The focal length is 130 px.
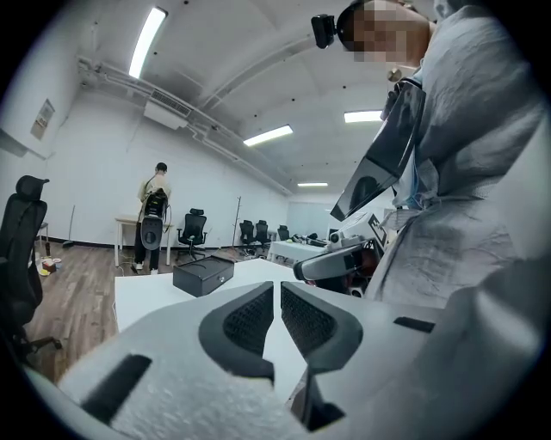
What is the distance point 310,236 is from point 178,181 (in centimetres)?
314.7

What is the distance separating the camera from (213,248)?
338.3 centimetres

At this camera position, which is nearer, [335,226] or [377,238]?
[377,238]

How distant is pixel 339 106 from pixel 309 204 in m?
3.92

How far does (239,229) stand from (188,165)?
2.37m

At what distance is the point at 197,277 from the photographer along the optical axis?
0.36 m

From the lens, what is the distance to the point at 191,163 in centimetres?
273.5

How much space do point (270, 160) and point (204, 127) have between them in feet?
8.23

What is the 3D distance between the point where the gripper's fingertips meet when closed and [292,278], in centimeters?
65.8

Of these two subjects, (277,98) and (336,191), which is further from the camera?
(336,191)

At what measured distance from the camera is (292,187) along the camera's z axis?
18.985 feet

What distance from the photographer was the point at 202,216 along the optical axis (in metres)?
2.80

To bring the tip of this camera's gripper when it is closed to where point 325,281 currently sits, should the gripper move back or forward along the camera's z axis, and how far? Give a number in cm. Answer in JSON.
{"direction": "forward", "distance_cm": 5.4}

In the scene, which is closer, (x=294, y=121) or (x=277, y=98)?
(x=277, y=98)

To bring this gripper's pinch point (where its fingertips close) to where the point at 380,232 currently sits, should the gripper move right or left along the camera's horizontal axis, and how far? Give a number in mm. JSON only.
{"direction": "right", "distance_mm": 179}

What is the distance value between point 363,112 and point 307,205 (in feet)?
14.26

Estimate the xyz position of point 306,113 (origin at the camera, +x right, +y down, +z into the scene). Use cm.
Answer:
(65.3, -234.1, 235.8)

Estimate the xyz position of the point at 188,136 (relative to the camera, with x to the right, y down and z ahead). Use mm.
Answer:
(-2167, -2064, 2547)

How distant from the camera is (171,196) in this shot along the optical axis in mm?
2451

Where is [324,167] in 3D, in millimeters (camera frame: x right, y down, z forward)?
(1812, -1976, 4582)

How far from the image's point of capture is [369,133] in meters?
2.49

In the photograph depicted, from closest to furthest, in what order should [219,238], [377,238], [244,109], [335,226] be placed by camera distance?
[377,238]
[244,109]
[219,238]
[335,226]

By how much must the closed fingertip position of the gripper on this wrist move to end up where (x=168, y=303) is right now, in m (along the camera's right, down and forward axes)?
(-0.325, 0.197, 0.165)

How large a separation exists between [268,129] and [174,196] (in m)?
2.84

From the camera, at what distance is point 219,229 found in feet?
11.61

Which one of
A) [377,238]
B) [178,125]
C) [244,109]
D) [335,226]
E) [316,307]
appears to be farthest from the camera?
[335,226]

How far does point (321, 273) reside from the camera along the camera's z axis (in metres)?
0.15
